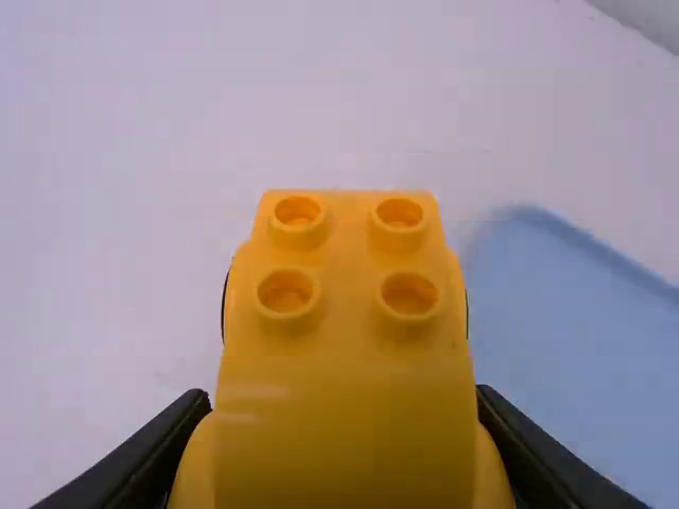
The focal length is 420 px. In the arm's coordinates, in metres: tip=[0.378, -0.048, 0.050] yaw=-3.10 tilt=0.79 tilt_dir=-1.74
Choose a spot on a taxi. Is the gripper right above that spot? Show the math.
Taxi: at (345, 351)
Where the gripper would land: (343, 411)
Error right in the picture ~ -0.007 m
Error up in the picture ~ 0.010 m
Picture right, in the arm's axes = (cos(yaw), sin(yaw)) = (cos(-3.10), sin(-3.10)) = (-0.999, -0.042)
Picture up, in the arm's axes = (-sin(yaw), cos(yaw)) = (0.042, -0.999)
Move = error right * picture right + error up * picture up = -0.007 * (-0.999, -0.042) + 0.010 * (0.042, -0.999) = (0.007, -0.010) m
Goal = tip + move = (0.378, -0.048) + (0.007, -0.010) = (0.385, -0.058) m
Distance to move = sqrt(0.007**2 + (-0.010)**2) = 0.012 m
Lined up (within 0.02 m)? 0.012 < 0.02, so yes
